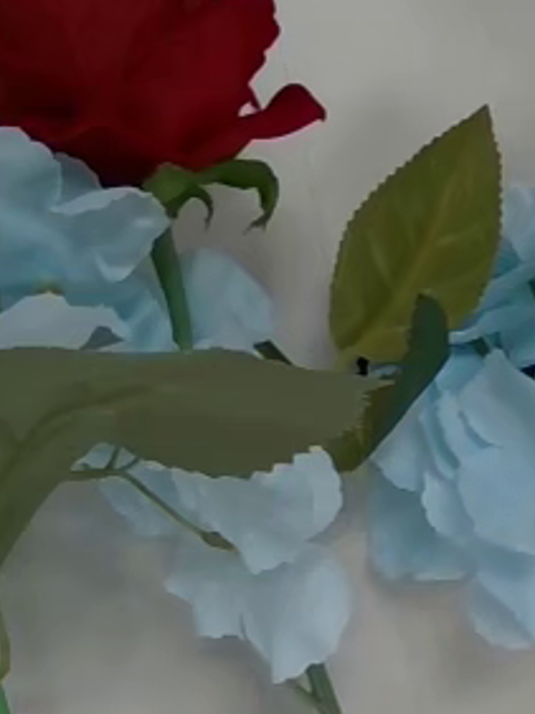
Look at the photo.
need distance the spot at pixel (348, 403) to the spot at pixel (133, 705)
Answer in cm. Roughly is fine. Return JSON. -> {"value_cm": 14}
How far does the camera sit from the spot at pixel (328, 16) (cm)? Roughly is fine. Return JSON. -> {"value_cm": 33}
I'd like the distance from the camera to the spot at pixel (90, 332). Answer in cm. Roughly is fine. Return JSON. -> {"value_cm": 18}
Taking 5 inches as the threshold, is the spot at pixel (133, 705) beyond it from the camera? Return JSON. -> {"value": true}
